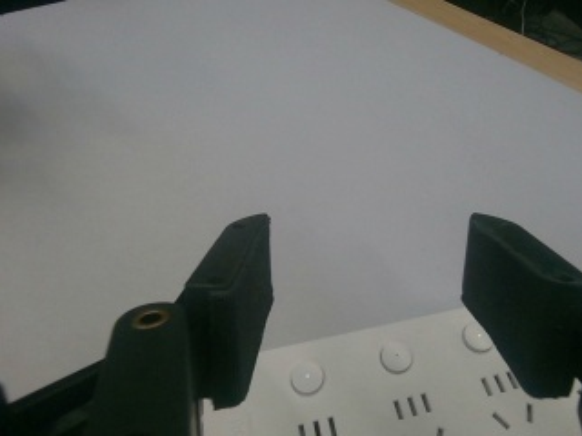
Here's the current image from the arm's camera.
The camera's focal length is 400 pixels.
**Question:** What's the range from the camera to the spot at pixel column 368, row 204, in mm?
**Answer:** 281

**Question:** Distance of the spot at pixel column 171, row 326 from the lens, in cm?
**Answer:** 6.6

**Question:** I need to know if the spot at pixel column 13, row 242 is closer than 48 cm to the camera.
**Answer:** yes

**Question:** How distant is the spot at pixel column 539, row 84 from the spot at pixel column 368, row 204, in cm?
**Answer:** 24.7

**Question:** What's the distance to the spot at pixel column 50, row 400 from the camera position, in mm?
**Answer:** 62

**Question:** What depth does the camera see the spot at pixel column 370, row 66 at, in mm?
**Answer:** 397

